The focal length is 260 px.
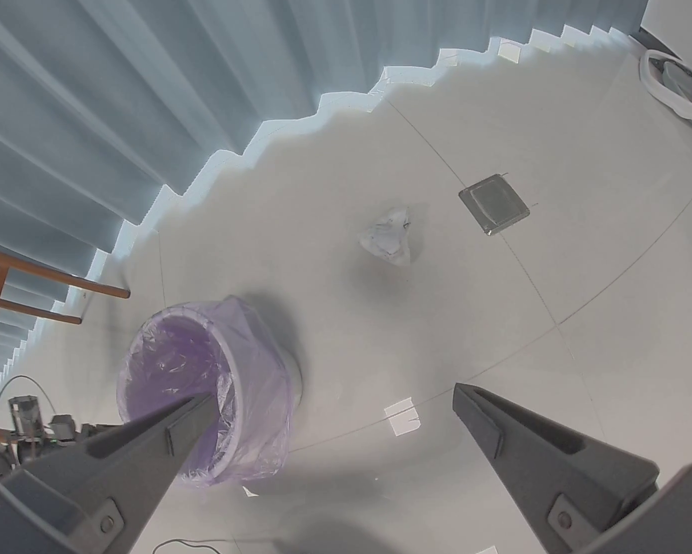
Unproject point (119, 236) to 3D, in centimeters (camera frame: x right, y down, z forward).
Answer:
(-78.5, -13.5, 70.8)

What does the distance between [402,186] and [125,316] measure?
2.828 feet

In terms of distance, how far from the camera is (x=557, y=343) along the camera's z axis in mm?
389

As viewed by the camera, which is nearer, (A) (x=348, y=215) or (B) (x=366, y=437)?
(B) (x=366, y=437)

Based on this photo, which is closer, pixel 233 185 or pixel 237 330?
pixel 237 330

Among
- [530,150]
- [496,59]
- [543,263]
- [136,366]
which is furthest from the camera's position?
[496,59]

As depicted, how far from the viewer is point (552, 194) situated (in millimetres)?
465

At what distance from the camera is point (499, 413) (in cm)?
7.0

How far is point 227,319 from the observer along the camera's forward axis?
12.54 inches

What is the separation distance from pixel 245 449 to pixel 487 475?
398mm

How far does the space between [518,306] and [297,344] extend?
1.412 ft

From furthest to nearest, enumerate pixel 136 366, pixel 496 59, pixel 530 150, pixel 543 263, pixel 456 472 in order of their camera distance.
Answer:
pixel 496 59 > pixel 530 150 > pixel 543 263 > pixel 456 472 > pixel 136 366

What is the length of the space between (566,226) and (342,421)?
59.7cm

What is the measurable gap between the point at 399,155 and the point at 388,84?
0.297 m

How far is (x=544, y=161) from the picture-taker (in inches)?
19.22

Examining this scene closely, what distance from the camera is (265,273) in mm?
564

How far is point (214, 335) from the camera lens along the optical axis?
28.3 cm

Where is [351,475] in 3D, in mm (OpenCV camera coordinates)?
(12, 362, 406)

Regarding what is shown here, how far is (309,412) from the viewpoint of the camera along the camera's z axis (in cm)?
45.9

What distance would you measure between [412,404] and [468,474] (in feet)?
0.539

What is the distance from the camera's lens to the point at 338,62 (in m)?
0.543

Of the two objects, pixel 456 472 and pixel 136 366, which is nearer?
pixel 136 366

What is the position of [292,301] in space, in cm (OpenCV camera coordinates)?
(-11.2, 5.0, 53.3)
